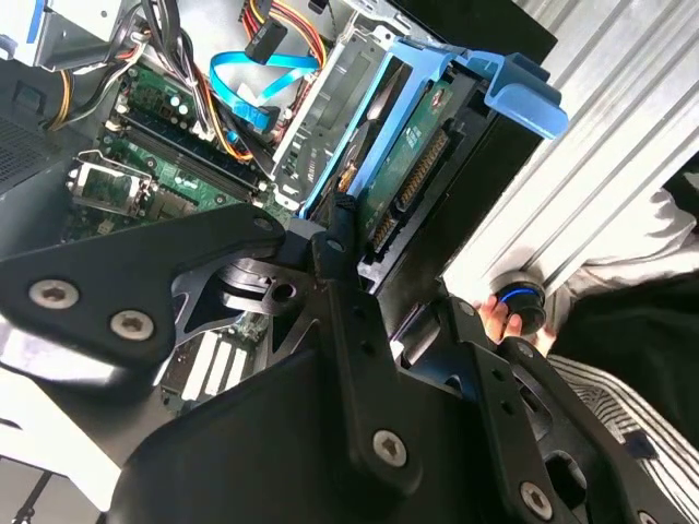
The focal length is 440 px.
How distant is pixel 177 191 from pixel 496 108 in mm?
402

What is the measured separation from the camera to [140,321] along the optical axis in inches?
2.70

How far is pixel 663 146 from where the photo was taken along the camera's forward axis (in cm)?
45.2

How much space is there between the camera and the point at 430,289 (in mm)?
131

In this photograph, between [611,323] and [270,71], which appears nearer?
[270,71]

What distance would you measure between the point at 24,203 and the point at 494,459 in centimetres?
40.6

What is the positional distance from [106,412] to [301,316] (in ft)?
0.152

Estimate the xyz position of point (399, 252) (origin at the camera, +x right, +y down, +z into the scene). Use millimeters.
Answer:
(15, -2, 127)

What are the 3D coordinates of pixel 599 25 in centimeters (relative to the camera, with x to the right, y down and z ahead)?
(23.1, -21.6, 39.4)

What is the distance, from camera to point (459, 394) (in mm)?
91

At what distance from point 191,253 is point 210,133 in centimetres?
33.8

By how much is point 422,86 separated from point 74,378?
0.402ft

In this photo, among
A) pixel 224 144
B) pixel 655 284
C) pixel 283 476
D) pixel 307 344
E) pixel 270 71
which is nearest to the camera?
pixel 283 476

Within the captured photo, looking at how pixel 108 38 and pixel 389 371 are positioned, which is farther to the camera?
pixel 108 38

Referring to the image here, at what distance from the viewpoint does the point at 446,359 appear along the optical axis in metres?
0.108

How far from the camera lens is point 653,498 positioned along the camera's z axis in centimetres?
8.3

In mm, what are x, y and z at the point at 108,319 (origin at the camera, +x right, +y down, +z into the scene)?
(-37, 9, 66)

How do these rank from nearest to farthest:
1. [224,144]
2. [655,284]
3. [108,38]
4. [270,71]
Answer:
[108,38], [224,144], [270,71], [655,284]

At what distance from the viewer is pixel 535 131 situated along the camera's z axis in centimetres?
10.5

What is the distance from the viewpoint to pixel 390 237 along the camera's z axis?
0.411ft

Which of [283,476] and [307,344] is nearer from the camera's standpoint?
[283,476]

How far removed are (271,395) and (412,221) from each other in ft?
0.225

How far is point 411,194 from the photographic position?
12.1cm
